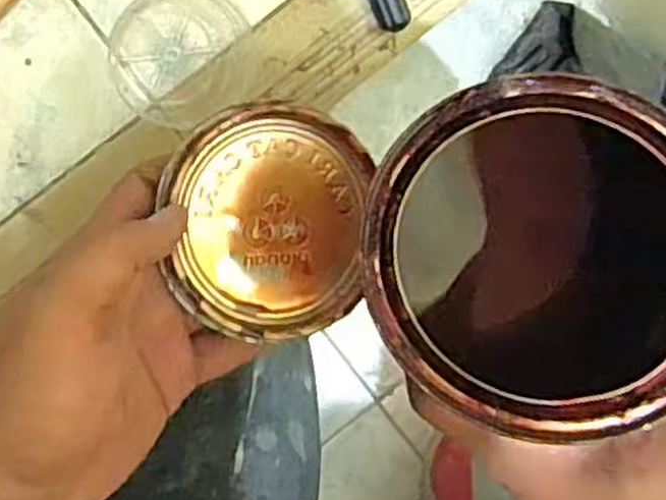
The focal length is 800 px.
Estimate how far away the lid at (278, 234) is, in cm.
34.6
